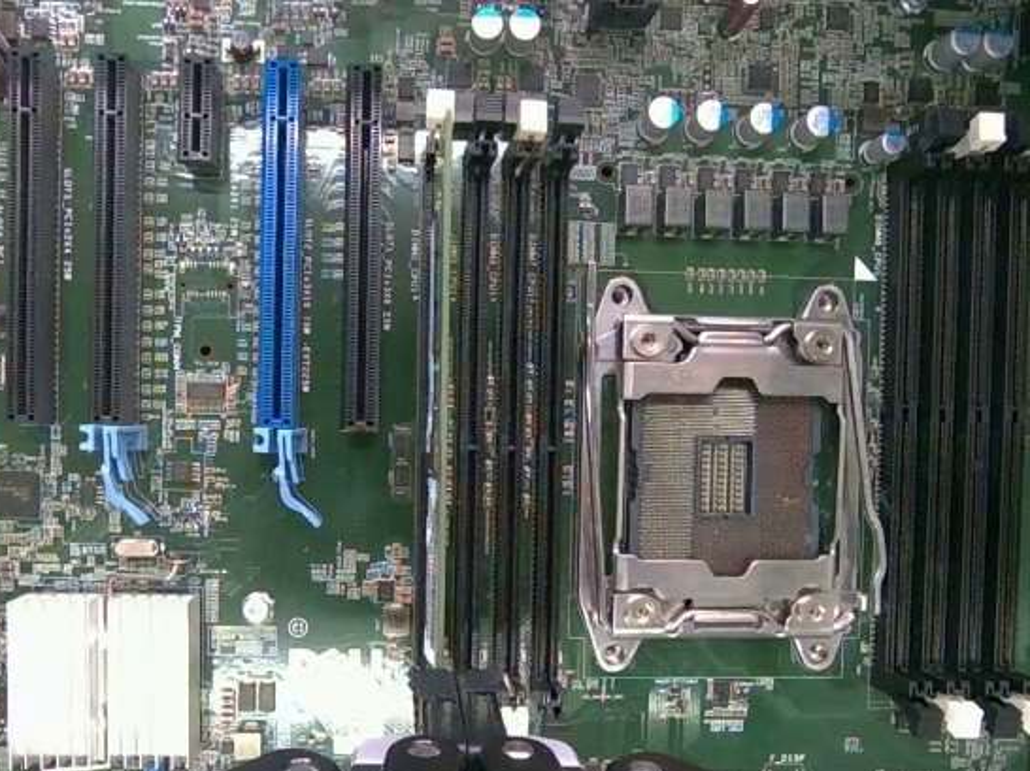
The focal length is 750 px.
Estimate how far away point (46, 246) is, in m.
0.184
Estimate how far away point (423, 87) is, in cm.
19.1
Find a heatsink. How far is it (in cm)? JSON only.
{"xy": [100, 679], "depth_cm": 18.1}
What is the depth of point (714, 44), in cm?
19.5
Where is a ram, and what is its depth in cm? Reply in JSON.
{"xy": [438, 398], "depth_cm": 18.8}
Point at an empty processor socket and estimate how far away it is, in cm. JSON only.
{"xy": [723, 462], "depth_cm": 19.4}
